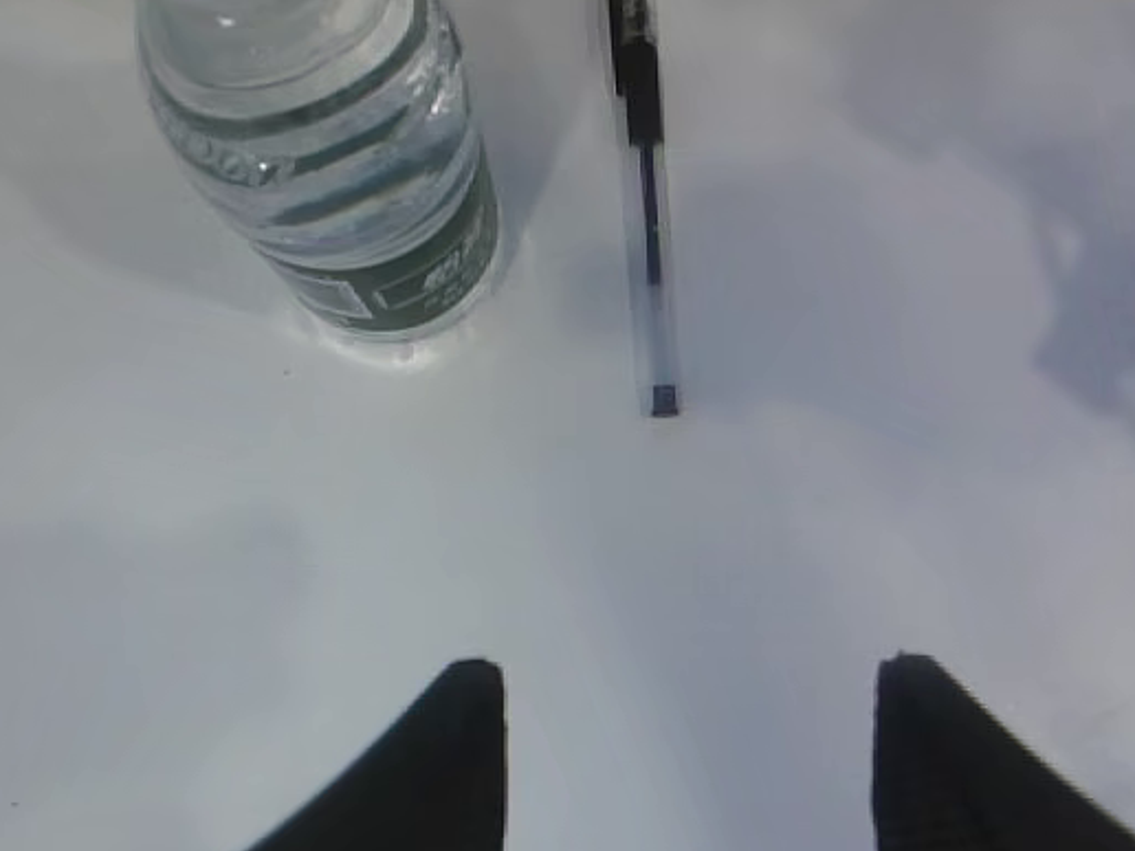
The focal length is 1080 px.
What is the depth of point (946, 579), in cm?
31.9
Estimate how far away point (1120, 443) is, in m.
0.330
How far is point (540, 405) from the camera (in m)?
0.315
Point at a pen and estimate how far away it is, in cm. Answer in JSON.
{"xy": [630, 1], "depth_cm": 33.0}
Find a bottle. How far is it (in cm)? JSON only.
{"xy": [306, 78], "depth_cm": 18.0}
